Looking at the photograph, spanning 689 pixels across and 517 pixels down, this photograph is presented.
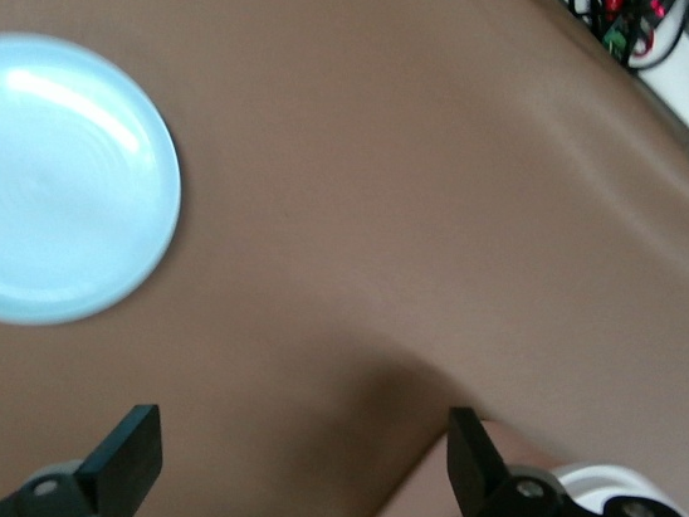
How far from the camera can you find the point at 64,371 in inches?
13.58

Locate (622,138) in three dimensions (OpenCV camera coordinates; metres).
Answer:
(0.259, -0.111, 0.453)

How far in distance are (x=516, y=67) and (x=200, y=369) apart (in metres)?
0.363

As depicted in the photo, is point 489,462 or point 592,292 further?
point 592,292

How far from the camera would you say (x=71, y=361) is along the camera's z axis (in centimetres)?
34.6

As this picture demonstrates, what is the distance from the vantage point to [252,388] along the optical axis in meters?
0.382

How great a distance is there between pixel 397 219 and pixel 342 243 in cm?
5.1

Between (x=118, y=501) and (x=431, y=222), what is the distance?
0.329 metres

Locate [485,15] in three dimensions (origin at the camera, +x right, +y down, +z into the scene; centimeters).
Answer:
(12.0, -20.6, 40.9)

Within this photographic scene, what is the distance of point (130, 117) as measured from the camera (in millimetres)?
333

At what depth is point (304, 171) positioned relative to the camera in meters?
0.379

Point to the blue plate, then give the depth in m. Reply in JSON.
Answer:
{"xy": [42, 175], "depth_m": 0.326}

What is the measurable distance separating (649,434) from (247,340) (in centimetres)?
40.9

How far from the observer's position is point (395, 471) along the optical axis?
16.50 inches

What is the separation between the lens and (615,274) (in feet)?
1.517

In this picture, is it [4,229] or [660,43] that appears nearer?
[4,229]

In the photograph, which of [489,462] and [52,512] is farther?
[489,462]

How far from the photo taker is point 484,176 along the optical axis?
0.420 metres
